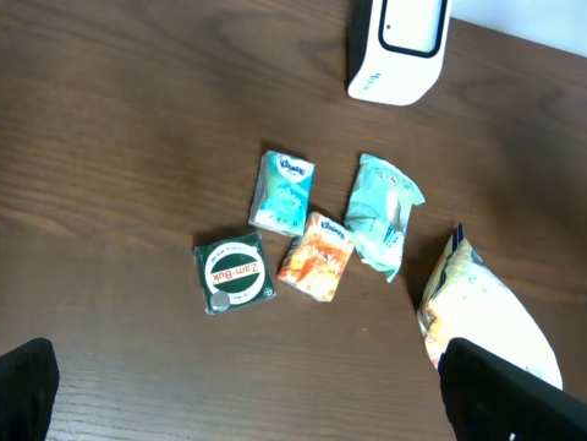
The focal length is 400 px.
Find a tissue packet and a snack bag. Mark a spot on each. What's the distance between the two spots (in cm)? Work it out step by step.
Tissue packet: at (384, 196), depth ≈ 39.9 cm
Snack bag: at (319, 252), depth ≈ 37.6 cm
Difference in the image plane ≈ 8.9 cm
Depth difference = 39.9 - 37.6 = 2.3 cm
Straight-line distance = √(difference in the image plane² + depth difference²) = √(8.9² + 2.3²) = 9.2 cm
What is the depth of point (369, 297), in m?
0.413
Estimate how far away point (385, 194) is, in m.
0.401
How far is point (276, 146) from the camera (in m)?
0.423
